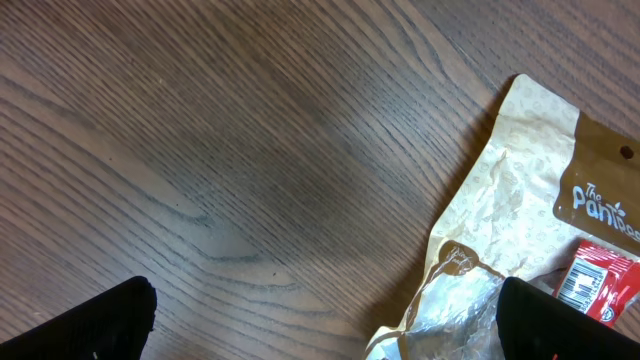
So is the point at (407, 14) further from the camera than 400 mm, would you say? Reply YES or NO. NO
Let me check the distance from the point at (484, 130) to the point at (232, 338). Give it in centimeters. That's roughly 20.5 cm.
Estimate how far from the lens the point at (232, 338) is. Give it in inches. Close to 8.5 in.
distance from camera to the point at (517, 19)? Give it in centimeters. Around 17.3 cm.
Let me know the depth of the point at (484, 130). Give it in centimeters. Its depth is about 18.6 cm.
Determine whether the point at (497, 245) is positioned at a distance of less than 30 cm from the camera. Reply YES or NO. YES
